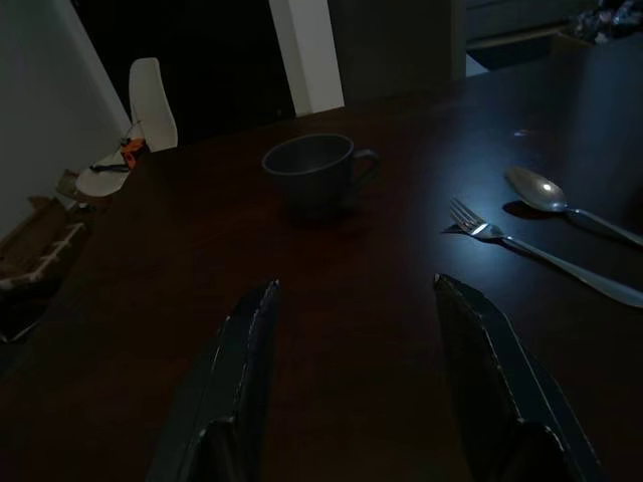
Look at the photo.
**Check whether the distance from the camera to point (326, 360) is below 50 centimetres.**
Yes

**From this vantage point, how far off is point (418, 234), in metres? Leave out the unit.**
0.367

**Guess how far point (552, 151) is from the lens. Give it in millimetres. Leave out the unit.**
445

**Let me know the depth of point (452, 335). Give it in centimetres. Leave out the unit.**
9.3

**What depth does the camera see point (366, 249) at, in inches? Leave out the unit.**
14.3

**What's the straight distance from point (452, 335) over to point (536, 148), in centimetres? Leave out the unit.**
43.9

